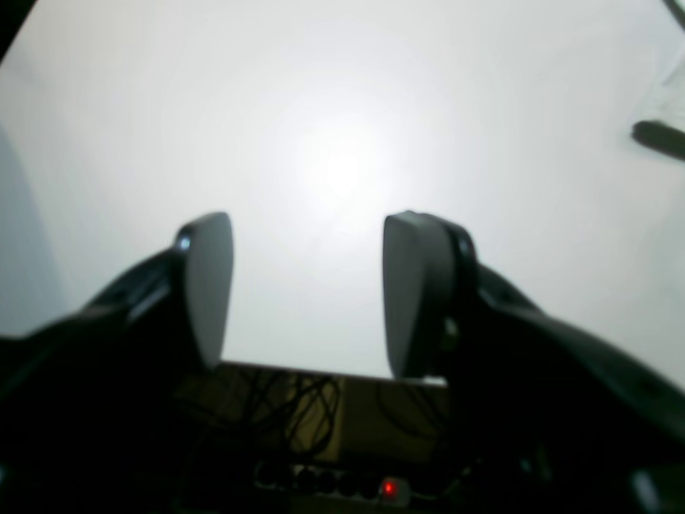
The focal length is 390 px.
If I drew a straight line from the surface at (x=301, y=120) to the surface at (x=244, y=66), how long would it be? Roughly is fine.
Close to 77mm.
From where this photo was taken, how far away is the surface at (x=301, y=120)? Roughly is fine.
Somewhere near 263mm.
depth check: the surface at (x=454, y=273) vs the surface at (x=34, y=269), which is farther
The more distant is the surface at (x=34, y=269).
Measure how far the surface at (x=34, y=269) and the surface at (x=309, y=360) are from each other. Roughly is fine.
About 201mm.
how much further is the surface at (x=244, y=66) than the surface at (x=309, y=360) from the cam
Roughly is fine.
The surface at (x=244, y=66) sits 92mm further back.
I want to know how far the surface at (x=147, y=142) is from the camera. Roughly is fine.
I'd say 277mm.
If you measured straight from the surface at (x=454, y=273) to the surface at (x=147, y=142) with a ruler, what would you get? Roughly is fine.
About 273mm.
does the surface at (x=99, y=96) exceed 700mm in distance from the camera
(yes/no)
No
